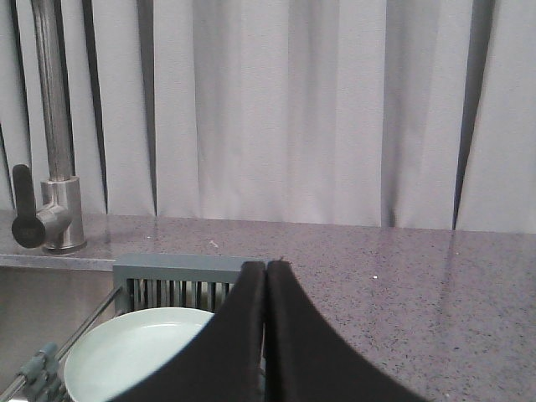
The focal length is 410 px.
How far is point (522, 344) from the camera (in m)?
0.395
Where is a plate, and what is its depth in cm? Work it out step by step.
Position in the image: (129, 347)
Edges: (66, 387), (188, 308)
Span in the image = sqrt((188 - 66)**2 + (387 - 308)**2) = 145 px
True span ~ 13.6 cm
Depth = focal length * true span / span in the image = 410 * 13.6 / 145 = 38.5 cm
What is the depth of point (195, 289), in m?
0.475
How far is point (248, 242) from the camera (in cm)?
59.8
